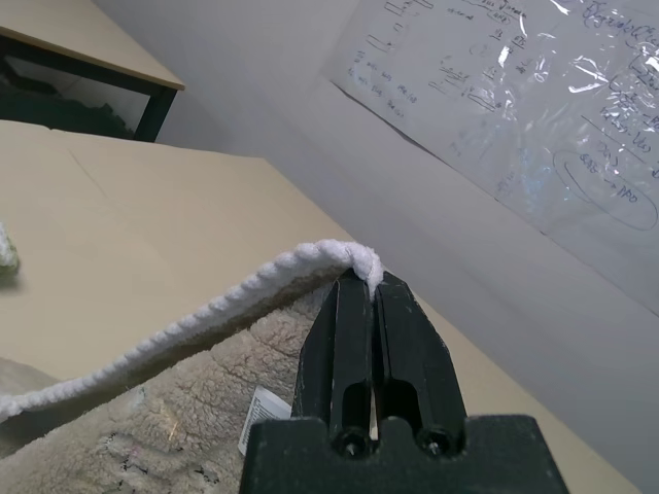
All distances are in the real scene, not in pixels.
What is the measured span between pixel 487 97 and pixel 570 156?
0.894 feet

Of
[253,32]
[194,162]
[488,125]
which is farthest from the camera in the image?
[253,32]

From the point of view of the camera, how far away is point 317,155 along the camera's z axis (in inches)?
55.21

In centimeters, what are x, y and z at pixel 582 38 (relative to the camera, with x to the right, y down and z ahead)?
(65.0, -52.5, 100.5)

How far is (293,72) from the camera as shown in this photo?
4.599 ft

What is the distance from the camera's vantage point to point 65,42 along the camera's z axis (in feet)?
3.24

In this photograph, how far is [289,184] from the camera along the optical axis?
1115 millimetres

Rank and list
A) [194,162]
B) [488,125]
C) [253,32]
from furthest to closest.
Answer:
[253,32] > [488,125] > [194,162]

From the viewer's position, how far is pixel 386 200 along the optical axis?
1299mm

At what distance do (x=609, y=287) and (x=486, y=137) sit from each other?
51.0cm

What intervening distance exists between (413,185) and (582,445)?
0.78 m

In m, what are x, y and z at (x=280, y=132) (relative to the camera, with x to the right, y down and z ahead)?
(-0.153, -0.417, 1.465)

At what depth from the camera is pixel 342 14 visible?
1.29m

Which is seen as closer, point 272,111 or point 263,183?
point 263,183

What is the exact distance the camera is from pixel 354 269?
0.365 ft

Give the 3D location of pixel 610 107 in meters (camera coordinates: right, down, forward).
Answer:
(0.713, -0.349, 0.995)

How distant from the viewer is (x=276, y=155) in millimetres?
1488

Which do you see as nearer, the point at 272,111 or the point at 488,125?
the point at 488,125

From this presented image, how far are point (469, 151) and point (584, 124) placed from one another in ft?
0.94

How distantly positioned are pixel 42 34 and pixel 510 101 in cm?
118.2

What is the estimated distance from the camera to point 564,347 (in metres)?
1.11

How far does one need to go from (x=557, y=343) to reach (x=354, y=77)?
1.00m

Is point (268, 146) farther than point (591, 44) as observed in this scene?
Yes
